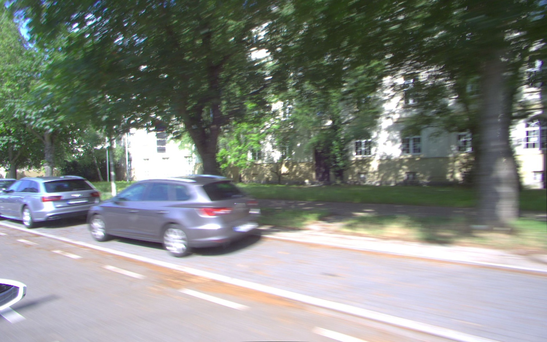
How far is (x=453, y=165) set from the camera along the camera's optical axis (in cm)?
2168

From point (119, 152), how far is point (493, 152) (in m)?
41.6

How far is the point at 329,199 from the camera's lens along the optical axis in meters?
12.1

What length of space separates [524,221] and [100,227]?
32.0 feet

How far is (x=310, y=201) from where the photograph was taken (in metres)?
12.0

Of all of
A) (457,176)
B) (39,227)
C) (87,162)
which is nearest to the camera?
(39,227)

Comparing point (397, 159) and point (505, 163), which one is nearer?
point (505, 163)

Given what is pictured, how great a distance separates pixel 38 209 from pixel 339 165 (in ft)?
63.4

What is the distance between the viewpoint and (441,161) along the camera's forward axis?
2210 centimetres

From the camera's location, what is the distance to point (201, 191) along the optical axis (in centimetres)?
538

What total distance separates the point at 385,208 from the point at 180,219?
23.5 feet

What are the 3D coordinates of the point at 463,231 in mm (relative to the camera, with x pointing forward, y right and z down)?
(5886, 4003, 1126)

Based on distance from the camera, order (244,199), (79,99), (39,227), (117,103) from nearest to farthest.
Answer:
(244,199) < (79,99) < (117,103) < (39,227)

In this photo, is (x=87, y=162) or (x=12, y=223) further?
(x=87, y=162)

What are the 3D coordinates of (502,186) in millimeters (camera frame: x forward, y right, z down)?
(5664, 4624, 207)

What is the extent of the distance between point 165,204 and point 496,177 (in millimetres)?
6671

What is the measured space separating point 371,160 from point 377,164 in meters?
0.67

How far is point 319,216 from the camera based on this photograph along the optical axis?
27.1 feet

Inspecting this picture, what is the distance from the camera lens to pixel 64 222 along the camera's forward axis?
891 cm

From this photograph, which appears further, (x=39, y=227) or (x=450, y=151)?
(x=450, y=151)

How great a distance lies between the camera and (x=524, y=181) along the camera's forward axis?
19504 mm

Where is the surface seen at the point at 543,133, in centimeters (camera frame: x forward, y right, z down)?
(2176, 2100, -321)

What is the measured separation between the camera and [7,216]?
10215 millimetres
